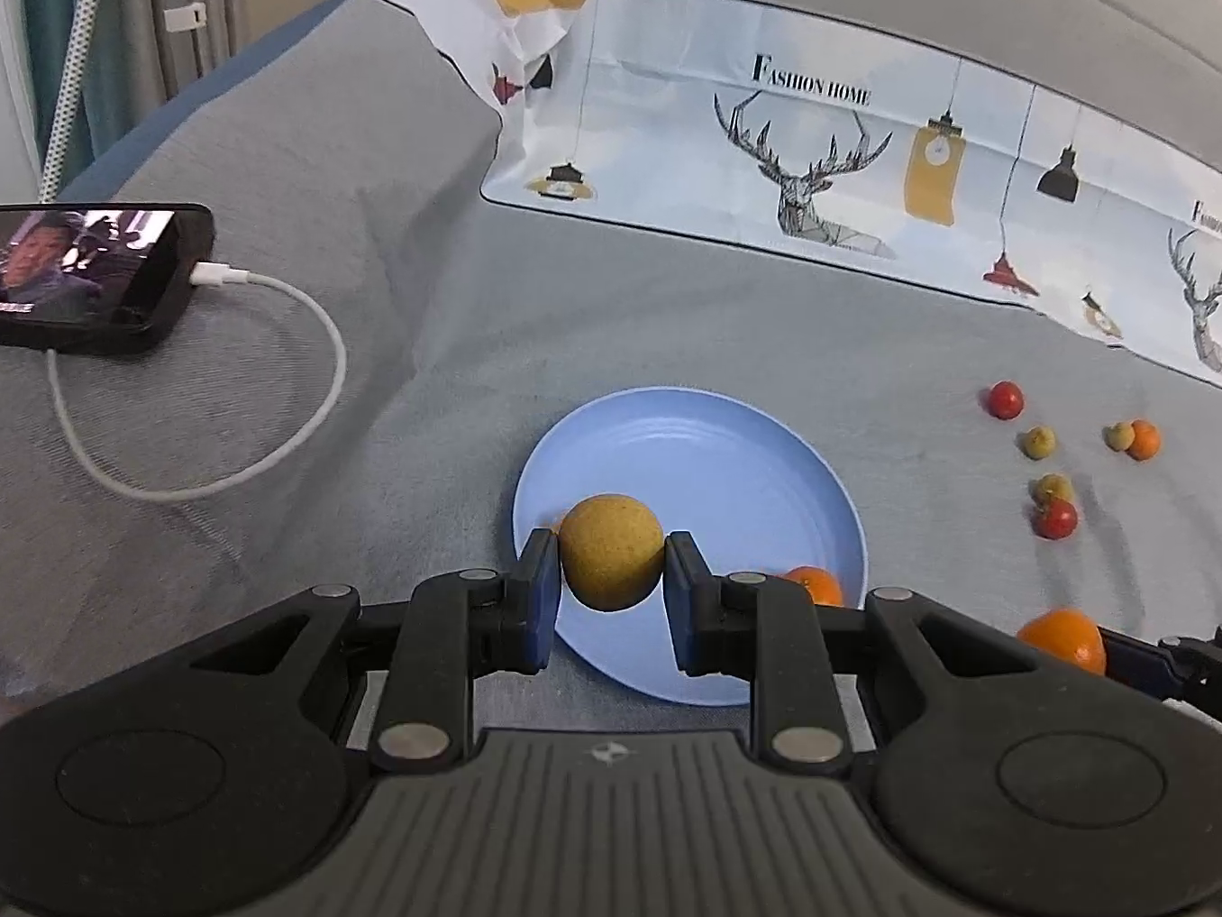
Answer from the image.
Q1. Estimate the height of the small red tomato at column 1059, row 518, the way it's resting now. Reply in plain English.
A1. The small red tomato at column 1059, row 518 stands 1.9 centimetres high.

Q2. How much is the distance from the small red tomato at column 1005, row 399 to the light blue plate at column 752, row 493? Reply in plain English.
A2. Measured in 3D, the distance from the small red tomato at column 1005, row 399 to the light blue plate at column 752, row 493 is 25.6 centimetres.

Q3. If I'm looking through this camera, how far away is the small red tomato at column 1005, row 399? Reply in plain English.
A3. Along the camera's viewing axis, the small red tomato at column 1005, row 399 is 47.9 centimetres out.

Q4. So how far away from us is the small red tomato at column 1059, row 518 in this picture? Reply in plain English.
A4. Seen from the camera, the small red tomato at column 1059, row 518 lies at a depth of 40.2 centimetres.

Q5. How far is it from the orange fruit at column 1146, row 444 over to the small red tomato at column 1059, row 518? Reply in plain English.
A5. The direct distance between the orange fruit at column 1146, row 444 and the small red tomato at column 1059, row 518 works out to 18.7 centimetres.

